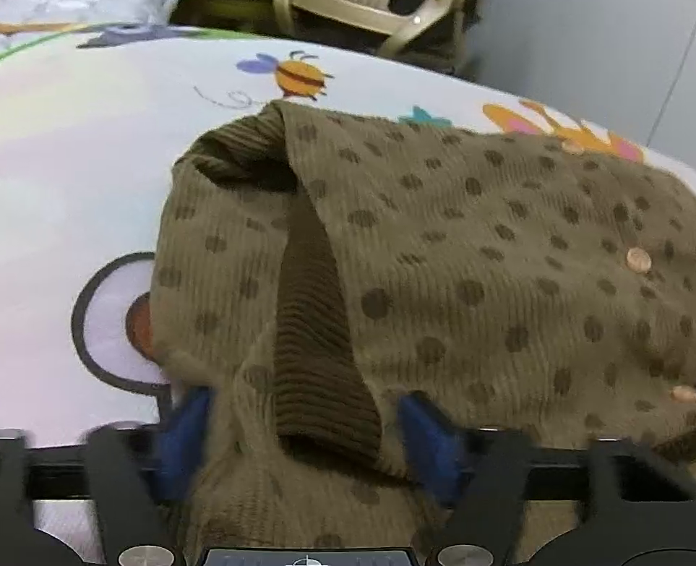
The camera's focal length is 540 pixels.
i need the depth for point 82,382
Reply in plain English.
Looking through the camera, point 82,382 is about 0.165 m away.
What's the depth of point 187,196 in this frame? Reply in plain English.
The distance from the camera to point 187,196 is 0.221 m.
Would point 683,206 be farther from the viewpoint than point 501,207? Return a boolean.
true
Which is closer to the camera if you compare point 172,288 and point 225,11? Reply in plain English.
Of point 172,288 and point 225,11, the lower depth value goes to point 172,288.
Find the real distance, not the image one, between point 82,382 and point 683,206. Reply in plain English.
The distance separating point 82,382 and point 683,206 is roughly 0.337 m.
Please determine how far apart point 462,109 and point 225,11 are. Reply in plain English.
Going straight from point 462,109 to point 225,11 covers 1.266 m.
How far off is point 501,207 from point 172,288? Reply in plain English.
The distance from point 172,288 to point 501,207 is 0.146 m.
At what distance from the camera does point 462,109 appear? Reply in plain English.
In this image, the depth of point 462,109 is roughly 0.420 m.
